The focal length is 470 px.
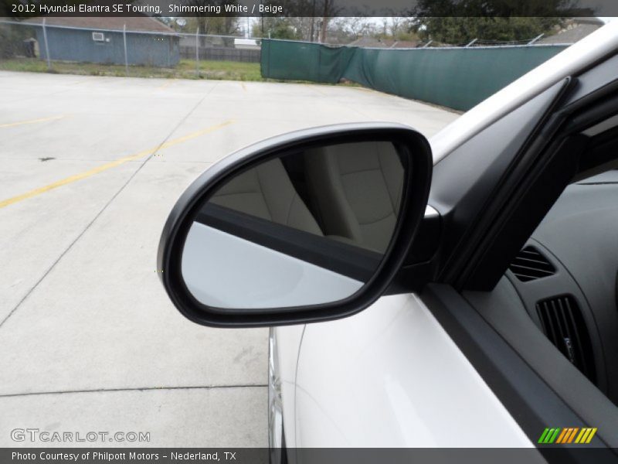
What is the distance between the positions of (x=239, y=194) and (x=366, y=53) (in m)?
27.0

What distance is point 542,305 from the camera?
1.25m

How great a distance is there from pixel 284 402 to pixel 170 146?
300 inches

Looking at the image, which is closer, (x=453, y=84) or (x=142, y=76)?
(x=453, y=84)

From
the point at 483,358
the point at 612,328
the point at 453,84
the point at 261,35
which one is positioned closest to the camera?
the point at 483,358

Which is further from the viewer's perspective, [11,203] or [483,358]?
[11,203]

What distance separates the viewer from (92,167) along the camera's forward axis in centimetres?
695

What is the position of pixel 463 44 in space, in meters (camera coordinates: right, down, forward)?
(10.93, -13.22, 33.50)

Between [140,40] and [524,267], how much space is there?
3075 cm

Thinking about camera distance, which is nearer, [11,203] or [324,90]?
[11,203]

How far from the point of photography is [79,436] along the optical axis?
7.65ft

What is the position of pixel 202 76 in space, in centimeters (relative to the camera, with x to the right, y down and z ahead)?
(-592, -863, 2645)

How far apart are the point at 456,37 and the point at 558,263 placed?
38.2 metres

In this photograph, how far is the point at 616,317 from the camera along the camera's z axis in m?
1.39

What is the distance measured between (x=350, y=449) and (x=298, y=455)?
1.35ft

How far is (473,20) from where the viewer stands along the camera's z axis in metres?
34.4

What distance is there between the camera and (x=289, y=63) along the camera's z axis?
27.0m

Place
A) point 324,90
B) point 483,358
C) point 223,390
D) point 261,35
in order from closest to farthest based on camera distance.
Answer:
point 483,358
point 223,390
point 324,90
point 261,35

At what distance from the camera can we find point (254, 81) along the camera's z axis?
2620 centimetres

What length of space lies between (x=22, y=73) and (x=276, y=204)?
2680 cm

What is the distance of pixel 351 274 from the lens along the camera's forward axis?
1041 mm

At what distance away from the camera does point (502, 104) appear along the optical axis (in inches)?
40.8

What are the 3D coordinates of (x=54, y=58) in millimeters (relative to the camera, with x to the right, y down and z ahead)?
(-15553, -10597, 29016)
